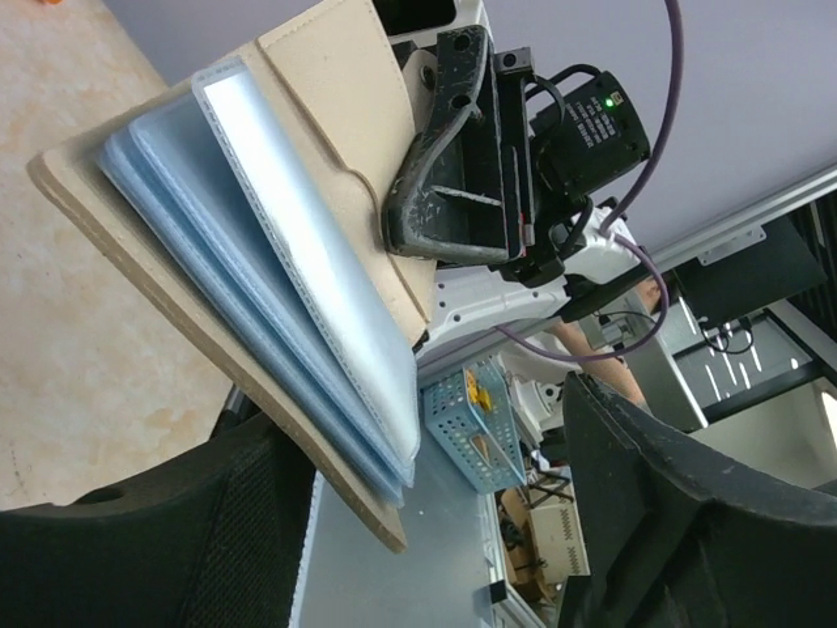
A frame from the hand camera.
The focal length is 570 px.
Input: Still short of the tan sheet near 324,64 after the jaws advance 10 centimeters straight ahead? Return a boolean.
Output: false
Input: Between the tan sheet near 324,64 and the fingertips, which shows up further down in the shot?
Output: the fingertips
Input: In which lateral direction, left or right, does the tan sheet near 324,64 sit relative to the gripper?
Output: left
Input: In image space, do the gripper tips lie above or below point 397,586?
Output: above
